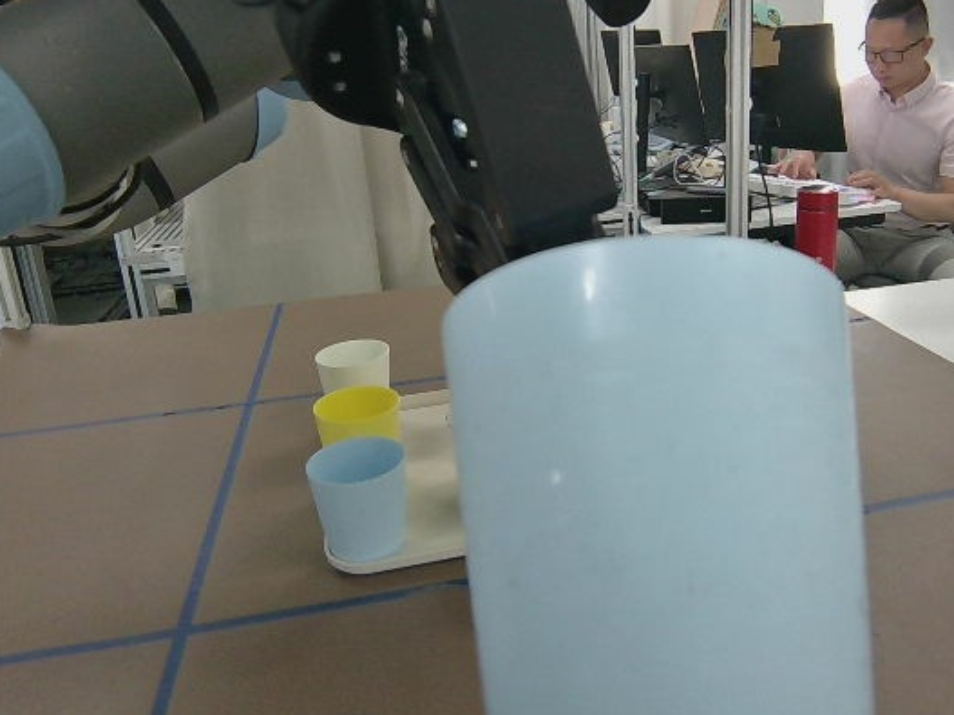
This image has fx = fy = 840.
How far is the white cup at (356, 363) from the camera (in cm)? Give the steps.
Physical size ≈ 7.1 cm
Opposite edges: (318, 369), (388, 360)
Size in the image = √((388 - 318)² + (369 - 360)²) = 71 px
Distance = focal length · physical size / size in the image = 840 · 7.1 / 71 = 84.0 cm
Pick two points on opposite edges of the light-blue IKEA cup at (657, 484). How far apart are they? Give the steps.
Physical size ≈ 7.6 cm
Opposite edges: (461, 497), (859, 471)
Size in the image = √((859 - 461)² + (497 - 471)²) = 399 px
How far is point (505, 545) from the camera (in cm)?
15.3
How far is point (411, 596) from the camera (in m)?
0.623
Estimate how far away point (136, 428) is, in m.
0.937
